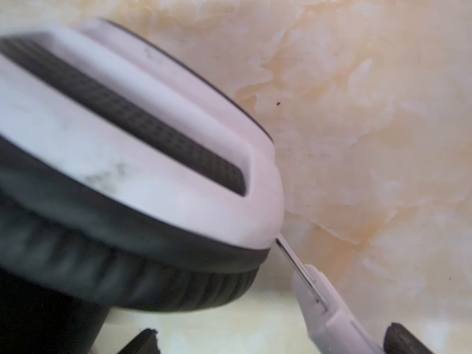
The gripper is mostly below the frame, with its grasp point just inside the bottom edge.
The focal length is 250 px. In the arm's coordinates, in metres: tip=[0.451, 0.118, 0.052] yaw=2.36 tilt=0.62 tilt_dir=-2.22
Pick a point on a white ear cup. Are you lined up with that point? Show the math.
White ear cup: at (96, 138)
Spot straight below the gripper: (274, 308)
Error right in the image ≈ -0.029 m
Error up in the image ≈ 0.054 m
Image right, in the arm's axes = (cos(yaw), sin(yaw)) = (cos(2.36), sin(2.36)) = (-0.710, 0.704)
Image up, in the arm's axes = (-sin(yaw), cos(yaw)) = (-0.704, -0.710)
Move = error right · image right + error up · image up = -0.029 · (-0.710, 0.704) + 0.054 · (-0.704, -0.710) = (-0.017, -0.059) m
New position = tip + move = (0.451, 0.118) + (-0.017, -0.059) = (0.434, 0.059) m
Distance to move = √((-0.017)² + (-0.059)²) = 0.061 m
Lined up (within 0.02 m)? 0.061 ≥ 0.02, so no
